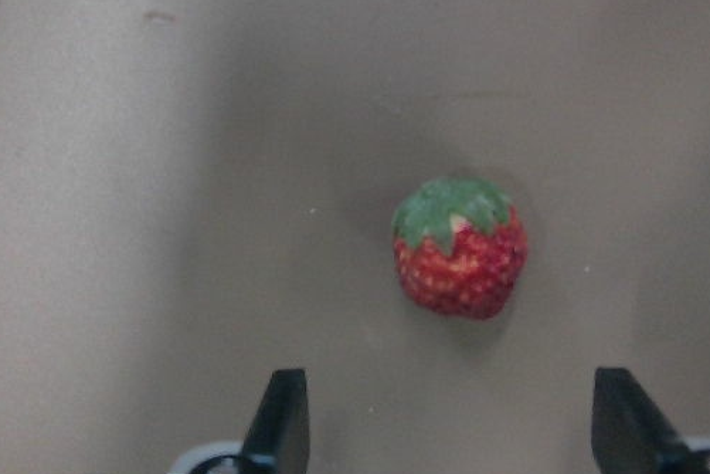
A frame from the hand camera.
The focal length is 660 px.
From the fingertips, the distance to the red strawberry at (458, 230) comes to 4.3 centimetres.
